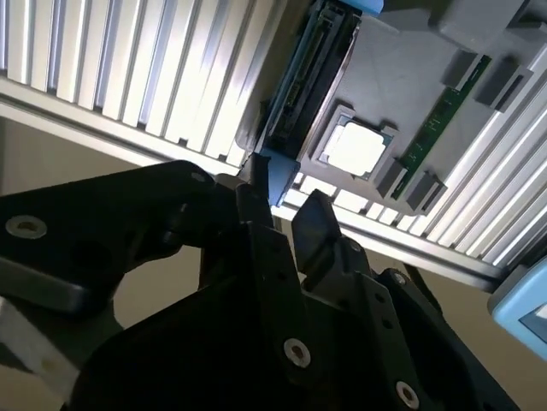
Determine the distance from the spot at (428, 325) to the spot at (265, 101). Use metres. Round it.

About 0.25 m

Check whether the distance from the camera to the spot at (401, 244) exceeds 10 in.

Yes

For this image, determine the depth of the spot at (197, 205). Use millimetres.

About 102 mm

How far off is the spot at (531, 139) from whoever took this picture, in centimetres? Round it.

About 32 cm

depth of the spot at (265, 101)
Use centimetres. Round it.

About 30 cm

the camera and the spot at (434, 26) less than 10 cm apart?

No

